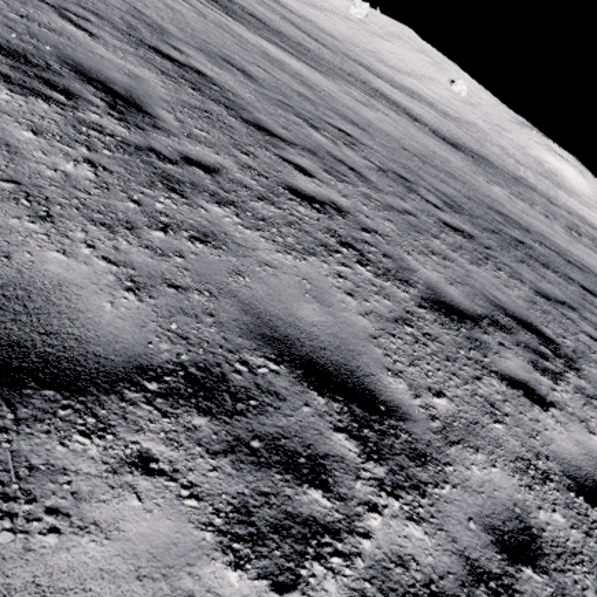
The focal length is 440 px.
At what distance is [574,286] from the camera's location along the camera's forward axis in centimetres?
1001

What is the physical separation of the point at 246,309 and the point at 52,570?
1.75 metres

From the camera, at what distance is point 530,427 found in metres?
3.57

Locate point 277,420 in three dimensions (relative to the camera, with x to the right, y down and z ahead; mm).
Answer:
(-94, 632, 2347)

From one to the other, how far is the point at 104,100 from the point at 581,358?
665 centimetres

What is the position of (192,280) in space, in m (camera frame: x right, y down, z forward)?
(-0.67, -0.12, 2.96)

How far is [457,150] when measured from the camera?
27476mm

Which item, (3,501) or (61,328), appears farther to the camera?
(61,328)

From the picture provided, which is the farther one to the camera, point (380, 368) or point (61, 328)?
point (380, 368)

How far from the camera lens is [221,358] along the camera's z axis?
8.24 feet

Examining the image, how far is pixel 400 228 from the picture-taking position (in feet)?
20.9

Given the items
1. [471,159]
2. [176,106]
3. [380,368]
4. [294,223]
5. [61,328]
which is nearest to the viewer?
[61,328]

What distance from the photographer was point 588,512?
118 inches

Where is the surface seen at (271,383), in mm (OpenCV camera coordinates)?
(-140, 475, 2542)

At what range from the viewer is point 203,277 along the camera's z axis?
9.98ft

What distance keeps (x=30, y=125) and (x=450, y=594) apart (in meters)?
4.08

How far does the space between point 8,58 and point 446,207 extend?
8002 mm

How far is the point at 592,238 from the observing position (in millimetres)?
28461

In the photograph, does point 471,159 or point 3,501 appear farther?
point 471,159

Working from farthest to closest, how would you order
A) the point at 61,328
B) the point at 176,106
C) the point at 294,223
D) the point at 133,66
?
the point at 133,66 → the point at 176,106 → the point at 294,223 → the point at 61,328

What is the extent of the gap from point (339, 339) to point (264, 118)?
5474mm

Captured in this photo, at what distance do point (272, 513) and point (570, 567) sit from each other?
6.33 ft

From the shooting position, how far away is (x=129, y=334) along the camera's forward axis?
234 cm
